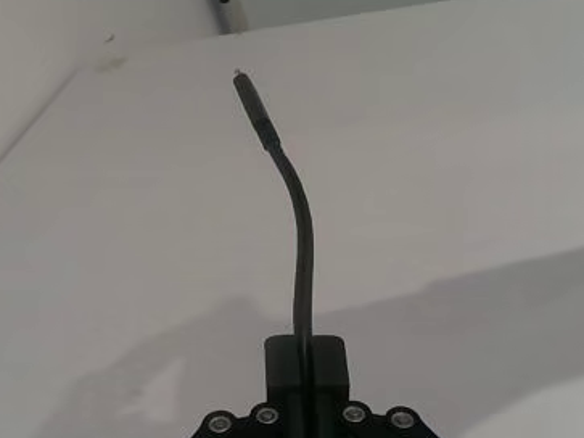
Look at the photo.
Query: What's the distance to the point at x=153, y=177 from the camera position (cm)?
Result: 52.5 centimeters
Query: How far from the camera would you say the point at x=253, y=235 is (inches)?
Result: 16.7 inches
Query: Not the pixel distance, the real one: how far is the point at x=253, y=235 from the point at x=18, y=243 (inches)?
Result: 8.0 inches
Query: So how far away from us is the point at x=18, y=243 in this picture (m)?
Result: 0.494 meters
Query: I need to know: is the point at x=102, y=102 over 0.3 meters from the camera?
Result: yes
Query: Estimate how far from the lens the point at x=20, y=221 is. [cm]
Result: 52.2 centimeters
